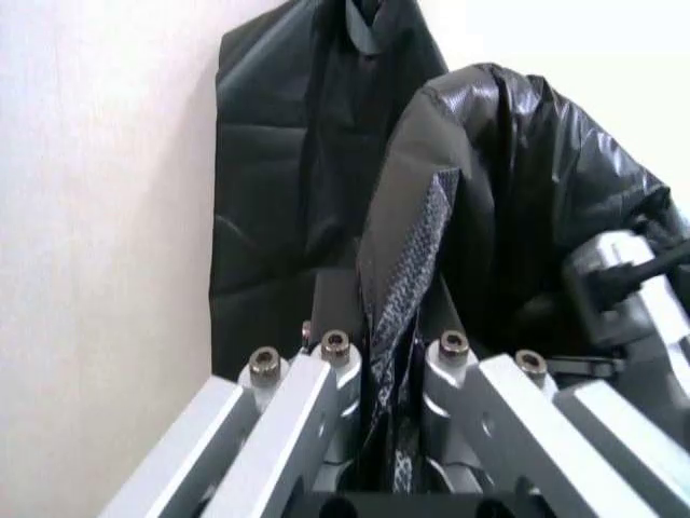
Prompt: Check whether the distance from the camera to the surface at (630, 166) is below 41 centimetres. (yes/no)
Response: Yes.

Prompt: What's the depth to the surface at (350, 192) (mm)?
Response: ~356 millimetres.

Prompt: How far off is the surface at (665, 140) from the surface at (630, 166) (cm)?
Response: ~53.5 centimetres.

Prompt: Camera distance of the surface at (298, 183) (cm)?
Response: ~33.2 centimetres.

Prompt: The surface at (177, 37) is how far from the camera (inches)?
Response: ~12.0 inches.

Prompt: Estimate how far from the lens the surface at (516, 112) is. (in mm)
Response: ~148 millimetres.

